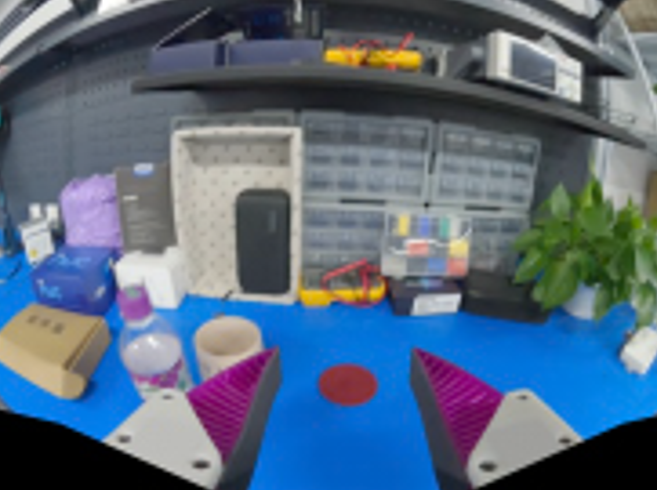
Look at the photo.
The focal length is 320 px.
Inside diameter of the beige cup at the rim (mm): 85
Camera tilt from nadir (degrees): 67
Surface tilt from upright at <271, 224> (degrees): 1
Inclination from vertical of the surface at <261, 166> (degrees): 1
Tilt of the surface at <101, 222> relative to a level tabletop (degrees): 81
